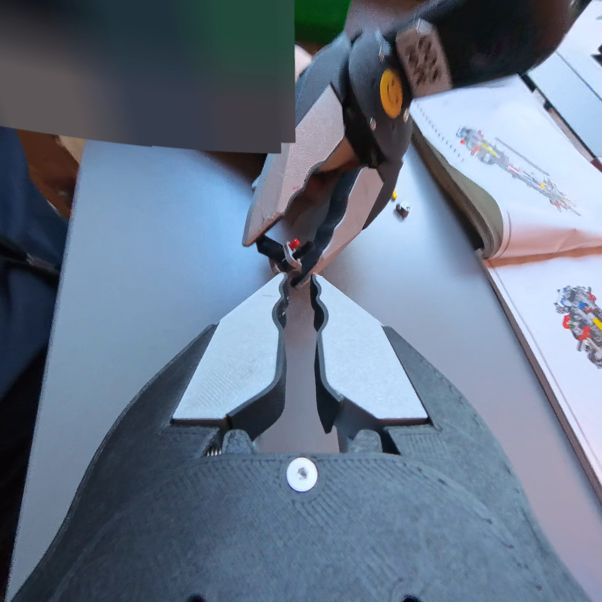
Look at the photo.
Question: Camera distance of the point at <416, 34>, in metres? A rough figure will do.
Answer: 0.15 metres

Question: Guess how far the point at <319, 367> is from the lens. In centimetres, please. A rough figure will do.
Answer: 8 centimetres

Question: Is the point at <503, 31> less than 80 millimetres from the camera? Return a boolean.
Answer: False

